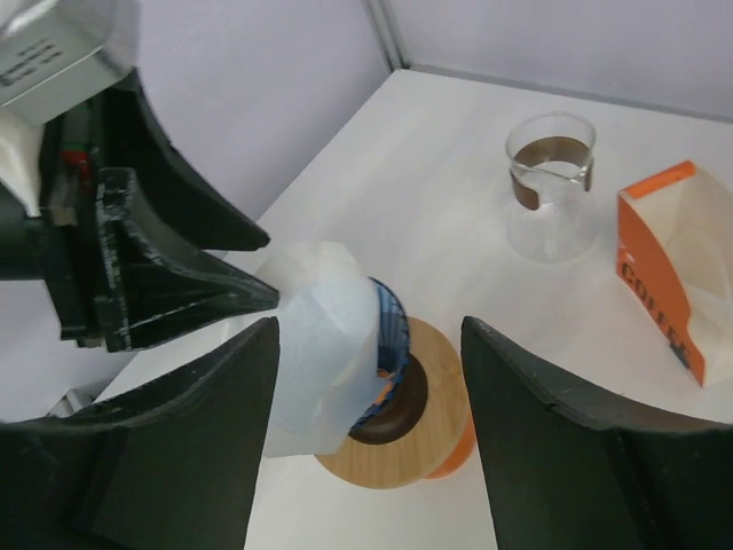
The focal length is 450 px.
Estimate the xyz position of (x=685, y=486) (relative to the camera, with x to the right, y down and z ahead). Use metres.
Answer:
(0.034, 0.023, 0.048)

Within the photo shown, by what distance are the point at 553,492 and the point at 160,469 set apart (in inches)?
2.53

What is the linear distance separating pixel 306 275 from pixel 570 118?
0.29m

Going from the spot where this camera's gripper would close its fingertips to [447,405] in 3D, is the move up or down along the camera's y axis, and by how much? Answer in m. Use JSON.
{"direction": "down", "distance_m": 0.064}

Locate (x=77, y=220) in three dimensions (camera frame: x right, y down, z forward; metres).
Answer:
(-0.107, -0.021, 0.161)

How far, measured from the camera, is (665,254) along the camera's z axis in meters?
0.31

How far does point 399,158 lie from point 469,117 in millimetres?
114

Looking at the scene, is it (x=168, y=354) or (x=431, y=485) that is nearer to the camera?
(x=431, y=485)

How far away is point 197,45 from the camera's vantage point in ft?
1.80

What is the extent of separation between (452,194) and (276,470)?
377mm

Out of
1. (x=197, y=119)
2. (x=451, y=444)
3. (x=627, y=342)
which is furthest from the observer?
(x=197, y=119)

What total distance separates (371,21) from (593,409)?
76.5cm

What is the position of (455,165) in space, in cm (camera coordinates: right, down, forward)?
(11.0, -14.8, 58.8)

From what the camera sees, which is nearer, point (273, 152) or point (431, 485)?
point (431, 485)

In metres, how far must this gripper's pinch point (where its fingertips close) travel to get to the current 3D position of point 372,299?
0.08

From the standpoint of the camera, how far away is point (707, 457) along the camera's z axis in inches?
1.76

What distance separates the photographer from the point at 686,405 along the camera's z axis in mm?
358

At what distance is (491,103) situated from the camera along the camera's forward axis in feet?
2.06

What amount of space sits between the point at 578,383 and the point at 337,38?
2.334ft

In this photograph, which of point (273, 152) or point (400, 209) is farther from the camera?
point (273, 152)

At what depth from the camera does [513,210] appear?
0.52 metres

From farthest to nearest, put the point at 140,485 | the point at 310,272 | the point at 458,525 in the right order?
the point at 458,525 > the point at 310,272 > the point at 140,485

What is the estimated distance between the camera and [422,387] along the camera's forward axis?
29.6 cm

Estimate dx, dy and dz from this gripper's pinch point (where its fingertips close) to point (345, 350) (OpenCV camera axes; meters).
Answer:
(-0.011, 0.017, 0.064)

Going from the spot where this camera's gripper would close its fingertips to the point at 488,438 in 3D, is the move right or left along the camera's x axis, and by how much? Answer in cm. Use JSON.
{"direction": "right", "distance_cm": 3.2}

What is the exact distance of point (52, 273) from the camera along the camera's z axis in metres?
0.17

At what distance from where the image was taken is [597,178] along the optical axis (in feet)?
1.65
